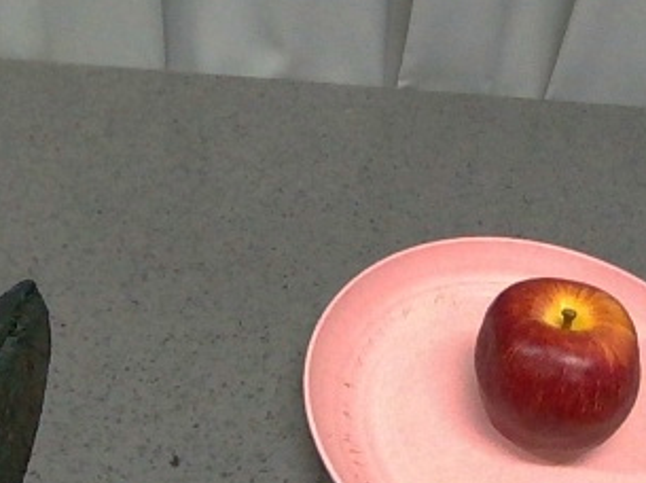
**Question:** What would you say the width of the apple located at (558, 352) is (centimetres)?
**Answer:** Around 7.3 cm.

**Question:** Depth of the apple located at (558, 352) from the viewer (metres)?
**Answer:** Around 0.378 m.

